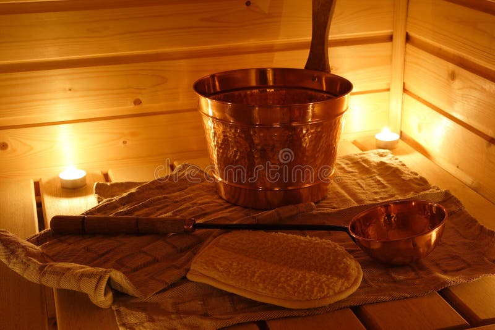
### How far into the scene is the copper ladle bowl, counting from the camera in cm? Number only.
104.2

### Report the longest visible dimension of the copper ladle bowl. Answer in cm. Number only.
10.3

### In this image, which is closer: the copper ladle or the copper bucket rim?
copper ladle

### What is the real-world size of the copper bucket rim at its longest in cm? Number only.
19.6

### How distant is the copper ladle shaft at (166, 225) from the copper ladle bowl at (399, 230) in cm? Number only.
26.1

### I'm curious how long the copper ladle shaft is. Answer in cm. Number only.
33.9

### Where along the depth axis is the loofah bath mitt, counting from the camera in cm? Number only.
97.4

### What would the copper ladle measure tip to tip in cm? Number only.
43.7

